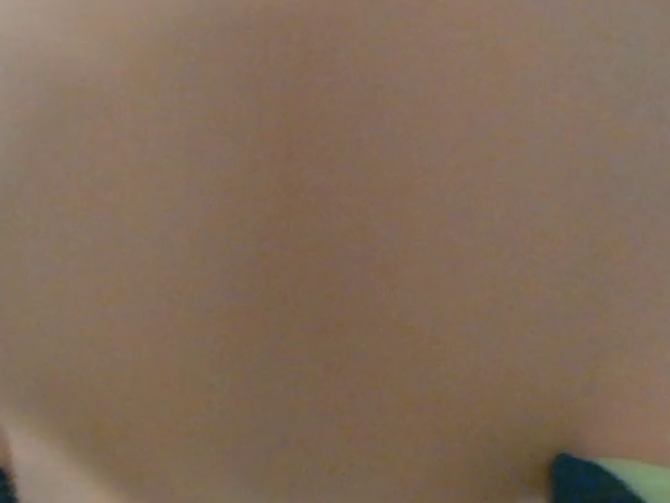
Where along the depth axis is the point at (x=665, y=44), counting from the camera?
7.7cm

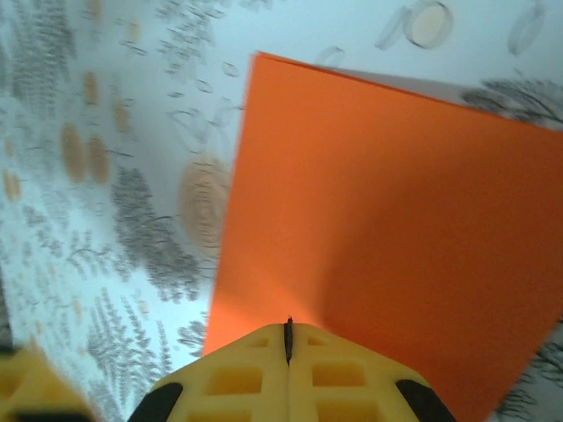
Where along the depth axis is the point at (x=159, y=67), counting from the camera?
14.3cm

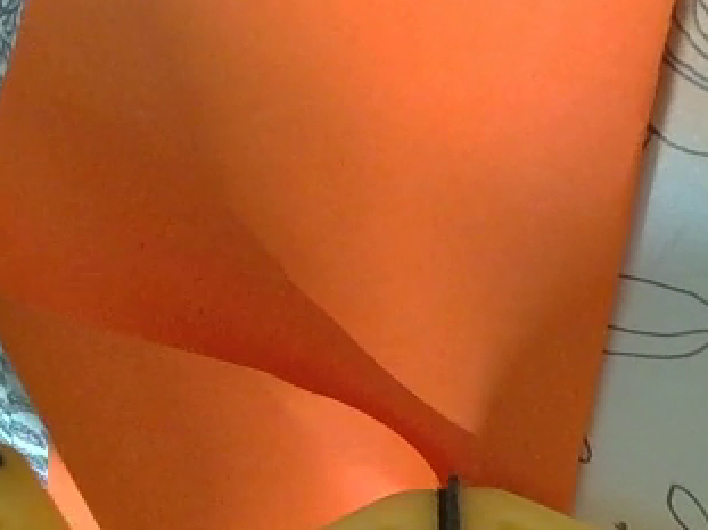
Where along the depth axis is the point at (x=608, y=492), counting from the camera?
9.1cm

